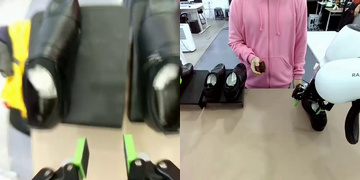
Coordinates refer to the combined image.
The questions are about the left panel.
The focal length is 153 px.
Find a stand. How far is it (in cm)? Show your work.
Location: (99, 75)
Endpoints: (76, 62), (126, 69)
Size in pixels = √((126 − 76)² + (69 − 62)²) = 50 px
Real size ≈ 9.9 cm
Distance from the camera = focal length × real size ÷ size in pixels = 153 × 9.9 ÷ 50 = 30.3 cm
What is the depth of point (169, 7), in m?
0.209
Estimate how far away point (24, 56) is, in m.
0.605
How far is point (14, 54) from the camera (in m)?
0.618
